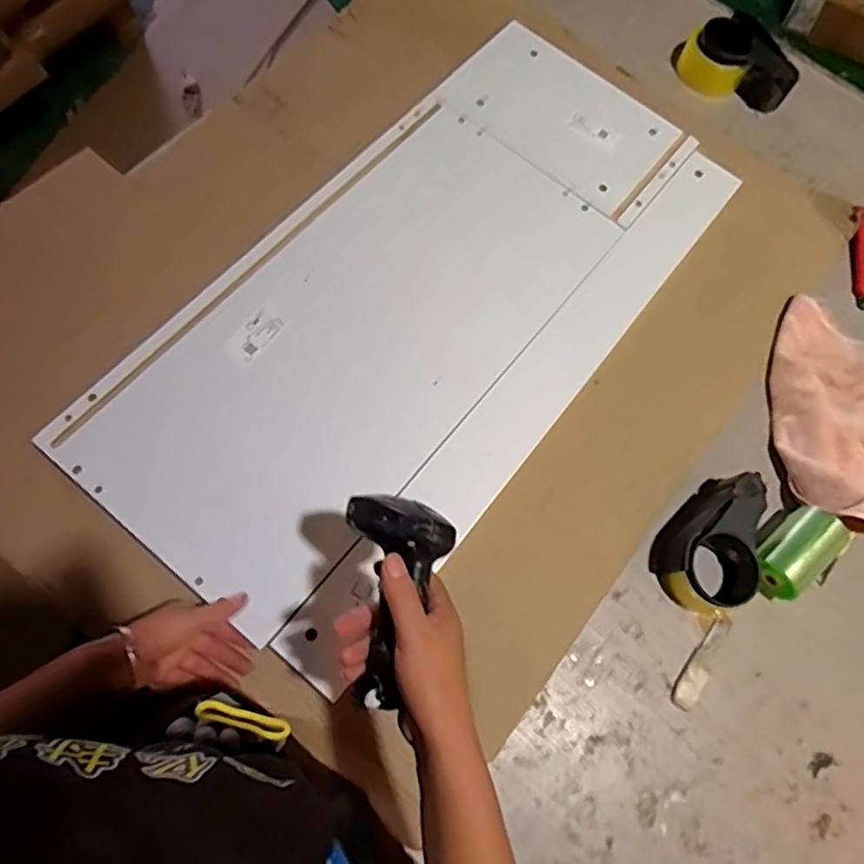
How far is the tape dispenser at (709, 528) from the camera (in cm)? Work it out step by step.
Edge pixels: (709, 479), (709, 615)
Actual size ~ 14.9 cm
Apparent size = 615 - 479 = 136 px
Focal length ~ 640 px
Distance from the camera = focal length * actual size / apparent size = 640 * 14.9 / 136 = 70.1 cm
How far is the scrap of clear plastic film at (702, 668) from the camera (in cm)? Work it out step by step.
Edge pixels: (727, 614), (677, 707)
Actual size ~ 11.1 cm
Apparent size = sqrt((727 - 677)**2 + (707 - 614)**2) = 106 px
Distance from the camera = focal length * actual size / apparent size = 640 * 11.1 / 106 = 67.0 cm
